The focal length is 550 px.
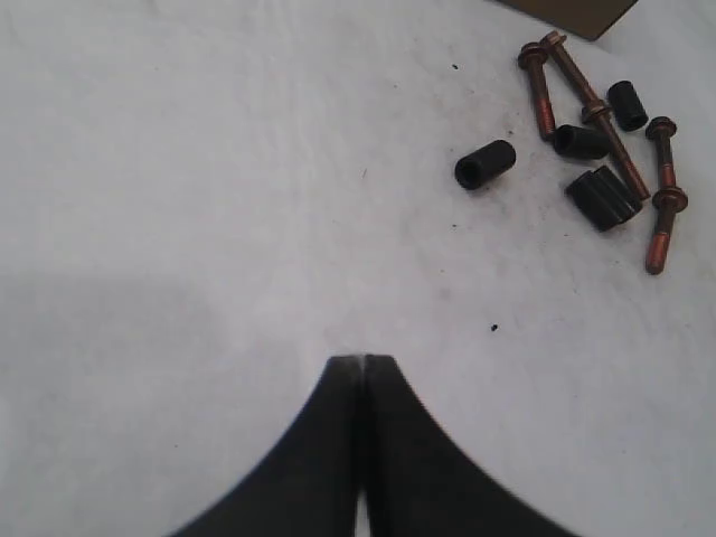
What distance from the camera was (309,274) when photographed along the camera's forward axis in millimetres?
218

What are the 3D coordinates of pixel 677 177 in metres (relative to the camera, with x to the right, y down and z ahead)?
(0.234, -0.049, 0.409)

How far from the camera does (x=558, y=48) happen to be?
1.289 feet

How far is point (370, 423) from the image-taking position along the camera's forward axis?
3.96 inches

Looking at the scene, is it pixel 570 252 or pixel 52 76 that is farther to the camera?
pixel 570 252

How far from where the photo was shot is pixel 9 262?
169 mm

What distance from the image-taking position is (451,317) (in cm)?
24.2

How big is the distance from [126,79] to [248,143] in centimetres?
5.3

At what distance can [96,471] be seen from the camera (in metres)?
0.154

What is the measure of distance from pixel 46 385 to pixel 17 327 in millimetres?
19

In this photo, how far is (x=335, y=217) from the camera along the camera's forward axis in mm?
238

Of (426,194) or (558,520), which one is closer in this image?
(558,520)

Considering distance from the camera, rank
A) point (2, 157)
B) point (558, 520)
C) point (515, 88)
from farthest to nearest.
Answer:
point (515, 88)
point (558, 520)
point (2, 157)

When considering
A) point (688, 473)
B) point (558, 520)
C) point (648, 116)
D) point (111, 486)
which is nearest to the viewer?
point (111, 486)

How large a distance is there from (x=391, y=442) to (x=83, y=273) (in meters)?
0.134

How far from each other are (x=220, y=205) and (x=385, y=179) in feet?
0.276

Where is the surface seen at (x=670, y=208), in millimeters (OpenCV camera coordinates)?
(203, -23, 364)

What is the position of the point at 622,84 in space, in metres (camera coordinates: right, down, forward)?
(0.191, -0.116, 0.404)

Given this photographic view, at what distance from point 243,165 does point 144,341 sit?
0.277ft

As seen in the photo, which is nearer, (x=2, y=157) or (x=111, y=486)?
(x=111, y=486)

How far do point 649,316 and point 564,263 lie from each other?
61mm

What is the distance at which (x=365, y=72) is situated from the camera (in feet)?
0.971

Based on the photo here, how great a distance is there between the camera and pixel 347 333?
8.38 inches
